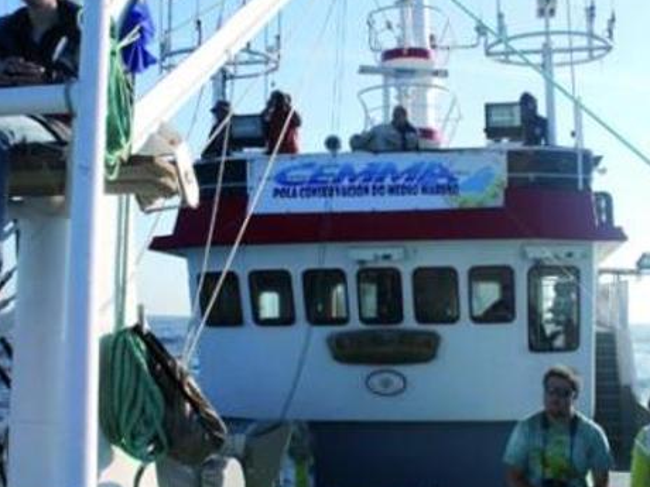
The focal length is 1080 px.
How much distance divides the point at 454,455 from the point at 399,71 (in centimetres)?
561

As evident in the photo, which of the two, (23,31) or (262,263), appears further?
(262,263)

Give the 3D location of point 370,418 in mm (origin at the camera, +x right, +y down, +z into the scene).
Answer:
(533, 2026, 12574)

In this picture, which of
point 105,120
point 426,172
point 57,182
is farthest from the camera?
point 426,172

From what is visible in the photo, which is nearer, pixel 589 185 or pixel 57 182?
pixel 57 182

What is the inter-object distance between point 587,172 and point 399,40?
13.3 ft

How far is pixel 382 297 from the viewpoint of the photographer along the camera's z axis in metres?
12.8

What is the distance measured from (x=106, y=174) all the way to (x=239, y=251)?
961 centimetres

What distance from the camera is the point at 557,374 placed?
263 inches

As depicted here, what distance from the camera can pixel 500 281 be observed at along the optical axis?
1251 cm

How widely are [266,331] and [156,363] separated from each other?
8902mm

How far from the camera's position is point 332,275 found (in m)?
12.8

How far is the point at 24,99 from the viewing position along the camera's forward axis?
10.1ft

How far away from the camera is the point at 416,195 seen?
12.4 metres

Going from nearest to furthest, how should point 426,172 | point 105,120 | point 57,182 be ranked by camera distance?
point 105,120 < point 57,182 < point 426,172

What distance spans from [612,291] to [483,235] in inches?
273

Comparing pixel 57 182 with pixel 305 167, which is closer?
pixel 57 182

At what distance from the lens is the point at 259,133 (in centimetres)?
1305

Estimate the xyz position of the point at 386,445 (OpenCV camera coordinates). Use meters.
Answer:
(0.71, 2.33, 12.55)

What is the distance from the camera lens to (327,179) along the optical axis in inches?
495

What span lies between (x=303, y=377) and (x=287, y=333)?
56cm

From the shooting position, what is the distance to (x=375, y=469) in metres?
12.5

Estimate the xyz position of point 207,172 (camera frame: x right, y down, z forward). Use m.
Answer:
(-1.43, -0.86, 13.18)
